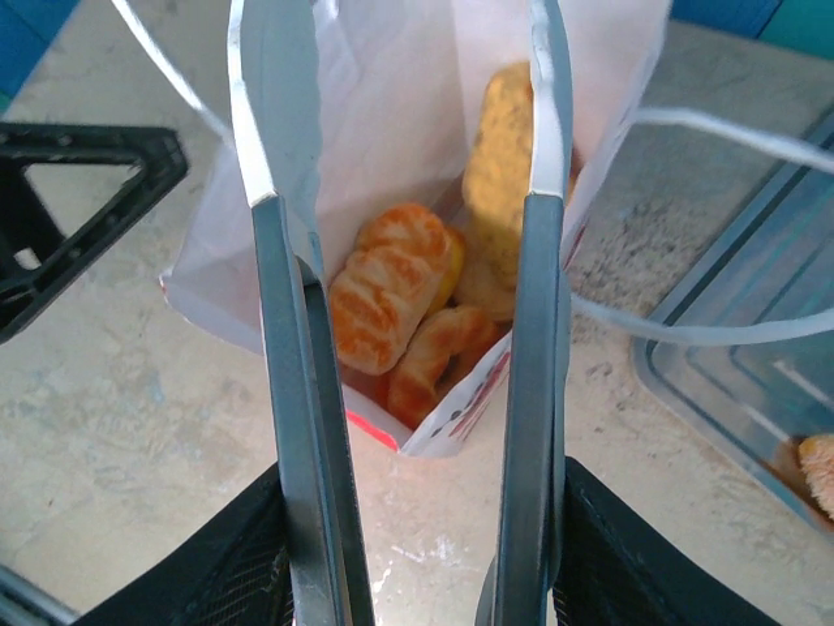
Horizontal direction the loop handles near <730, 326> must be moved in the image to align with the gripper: left.
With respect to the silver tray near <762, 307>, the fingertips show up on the left side of the frame.
